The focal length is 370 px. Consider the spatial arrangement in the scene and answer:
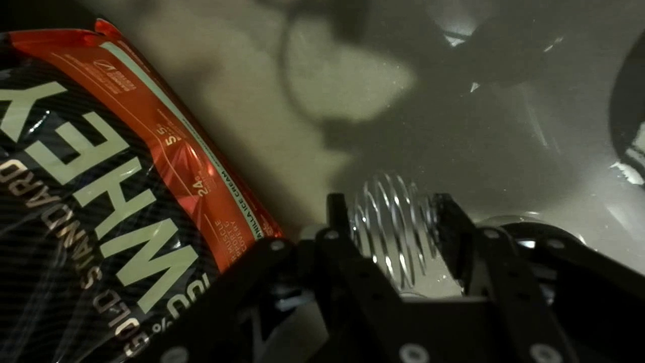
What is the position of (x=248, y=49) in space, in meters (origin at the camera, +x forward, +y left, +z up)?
(0.318, 0.066, 0.115)

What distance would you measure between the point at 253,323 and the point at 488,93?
237 millimetres

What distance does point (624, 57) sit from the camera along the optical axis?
0.740ft

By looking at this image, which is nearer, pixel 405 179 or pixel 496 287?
pixel 496 287

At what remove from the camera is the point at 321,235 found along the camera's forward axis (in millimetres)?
126

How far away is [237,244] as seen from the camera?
13.26 inches

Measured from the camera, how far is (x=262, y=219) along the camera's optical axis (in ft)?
1.241

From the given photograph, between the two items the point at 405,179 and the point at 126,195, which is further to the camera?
the point at 405,179

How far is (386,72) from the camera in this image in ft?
0.929

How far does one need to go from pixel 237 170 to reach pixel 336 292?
30.3cm

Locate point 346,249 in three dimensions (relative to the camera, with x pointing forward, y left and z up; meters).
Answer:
(0.117, -0.007, -0.021)

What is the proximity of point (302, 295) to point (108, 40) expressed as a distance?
13.11 inches

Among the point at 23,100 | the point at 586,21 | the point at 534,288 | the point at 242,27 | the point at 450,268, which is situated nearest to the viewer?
the point at 534,288

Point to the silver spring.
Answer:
(393,229)

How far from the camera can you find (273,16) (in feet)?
0.974

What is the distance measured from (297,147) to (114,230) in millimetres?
163

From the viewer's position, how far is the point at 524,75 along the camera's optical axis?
9.83 inches

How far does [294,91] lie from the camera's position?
0.320 m
